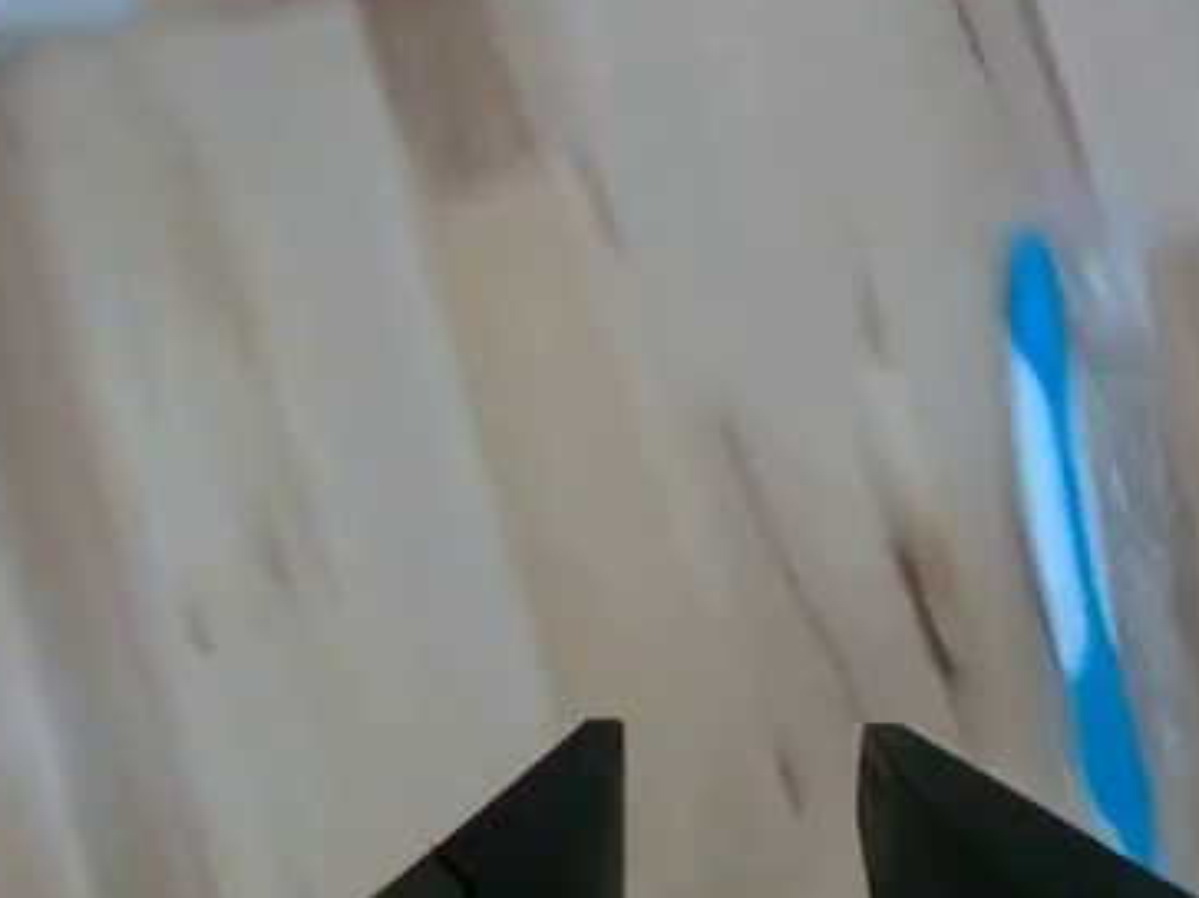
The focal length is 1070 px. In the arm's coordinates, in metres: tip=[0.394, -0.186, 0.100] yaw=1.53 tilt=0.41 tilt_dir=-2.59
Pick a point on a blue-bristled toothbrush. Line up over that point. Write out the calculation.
Blue-bristled toothbrush: at (1061, 523)
Going straight down, the gripper lands at: (826, 665)
Gap right in the image: about 0.044 m
Gap up in the image: about 0.029 m
Image right, in the arm's axes = (cos(yaw), sin(yaw)) = (cos(1.53), sin(1.53)) = (0.041, 0.999)
Image up, in the arm's axes = (-sin(yaw), cos(yaw)) = (-0.999, 0.041)
Move = gap right * image right + gap up * image up = 0.044 * (0.041, 0.999) + 0.029 * (-0.999, 0.041) = (-0.027, 0.045) m
New position = tip + move = (0.394, -0.186) + (-0.027, 0.045) = (0.367, -0.141) m
Length of the move = sqrt((-0.027)^2 + 0.045^2) = 0.052 m
Lined up before the move (within 0.02 m)? 0.052 >= 0.02, so no
